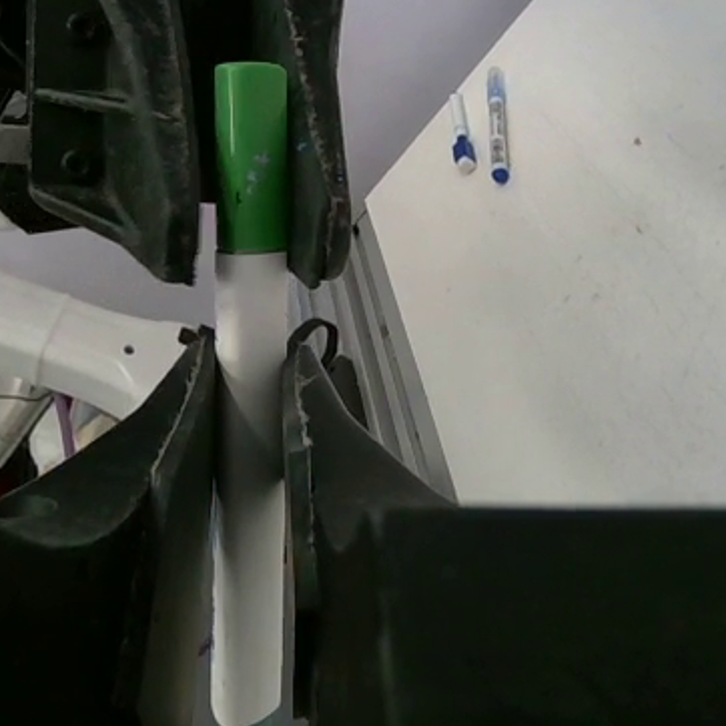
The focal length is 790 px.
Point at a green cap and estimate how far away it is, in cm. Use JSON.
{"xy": [253, 205], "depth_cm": 12.9}
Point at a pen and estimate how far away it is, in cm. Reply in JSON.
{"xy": [498, 129], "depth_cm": 61.1}
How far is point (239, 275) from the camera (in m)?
0.13
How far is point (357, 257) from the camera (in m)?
0.73
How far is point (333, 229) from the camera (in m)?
0.14
